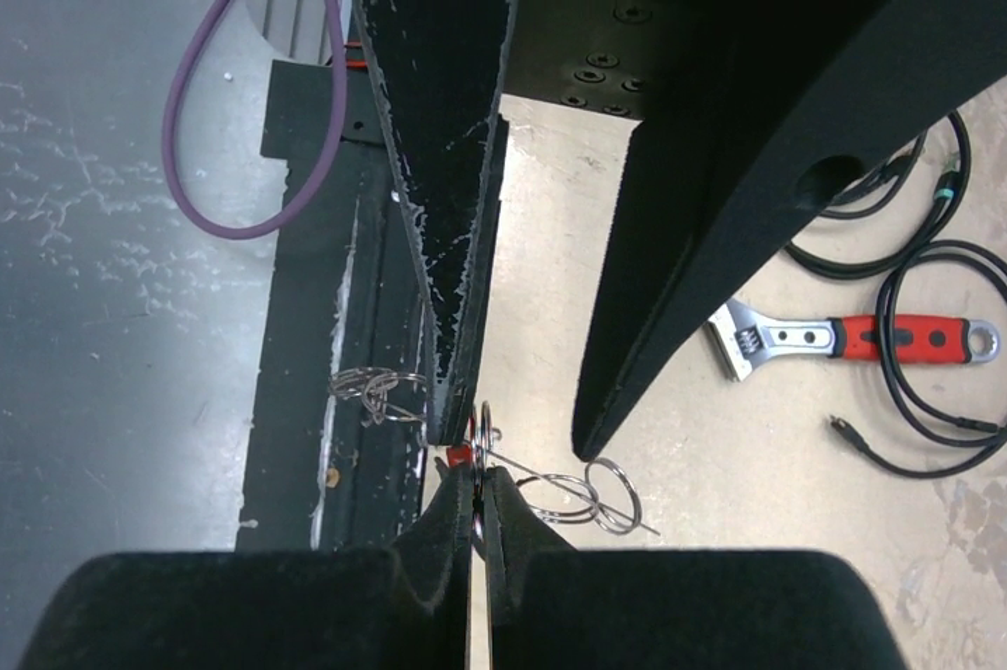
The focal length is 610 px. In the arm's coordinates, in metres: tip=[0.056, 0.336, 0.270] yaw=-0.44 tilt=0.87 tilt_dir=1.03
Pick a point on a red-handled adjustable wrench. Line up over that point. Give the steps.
Red-handled adjustable wrench: pixel (937, 339)
Going straight down, the gripper lands at: (436, 403)
Error right in the picture ≈ 0.360 m
Error up in the picture ≈ 0.045 m
Picture right, in the arm's axes = (cos(yaw), sin(yaw)) = (cos(-0.44), sin(-0.44)) = (0.905, -0.426)
Picture up, in the arm's axes = (-sin(yaw), cos(yaw)) = (0.426, 0.905)
Move = error right × picture right + error up × picture up = 0.360 × (0.905, -0.426) + 0.045 × (0.426, 0.905) = (0.345, -0.113) m
New position = tip + move = (0.056, 0.336) + (0.345, -0.113) = (0.401, 0.223) m
Length of the move = √(0.345² + (-0.113)²) = 0.363 m
Already lined up (within 0.02 m)? 0.363 ≥ 0.02, so no
